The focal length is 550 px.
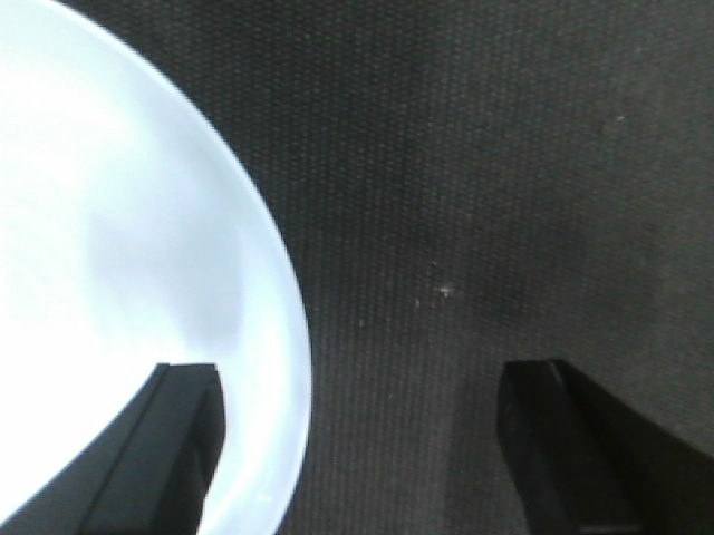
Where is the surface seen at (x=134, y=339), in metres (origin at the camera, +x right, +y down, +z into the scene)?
(-0.051, 0.021, 0.128)

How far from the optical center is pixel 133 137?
118 millimetres

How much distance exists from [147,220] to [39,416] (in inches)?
2.21

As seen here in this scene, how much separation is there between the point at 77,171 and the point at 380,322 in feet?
0.258

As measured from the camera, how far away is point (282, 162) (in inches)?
5.22

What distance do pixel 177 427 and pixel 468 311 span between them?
0.076m

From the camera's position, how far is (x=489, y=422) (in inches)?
5.81

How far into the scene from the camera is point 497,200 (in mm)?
133

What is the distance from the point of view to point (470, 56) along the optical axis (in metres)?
0.126

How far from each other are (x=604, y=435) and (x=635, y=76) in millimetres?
83

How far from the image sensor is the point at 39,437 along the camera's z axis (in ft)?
0.438

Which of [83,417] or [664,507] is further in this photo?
[83,417]

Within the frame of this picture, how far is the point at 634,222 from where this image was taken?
0.134 m

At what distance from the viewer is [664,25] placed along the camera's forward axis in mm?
124

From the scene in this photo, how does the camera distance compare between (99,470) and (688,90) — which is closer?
(99,470)

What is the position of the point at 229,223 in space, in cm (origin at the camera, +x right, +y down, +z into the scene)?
(-2.8, -0.6, 12.2)

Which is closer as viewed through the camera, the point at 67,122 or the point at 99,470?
the point at 99,470

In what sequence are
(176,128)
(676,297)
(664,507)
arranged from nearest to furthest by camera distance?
1. (664,507)
2. (176,128)
3. (676,297)

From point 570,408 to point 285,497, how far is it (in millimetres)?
74

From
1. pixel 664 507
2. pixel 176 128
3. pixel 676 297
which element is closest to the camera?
pixel 664 507

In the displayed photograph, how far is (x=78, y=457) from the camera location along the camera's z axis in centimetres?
8.6

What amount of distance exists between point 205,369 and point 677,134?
11.8 cm

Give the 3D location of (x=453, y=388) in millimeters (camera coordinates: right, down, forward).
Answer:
(26, 37, 146)
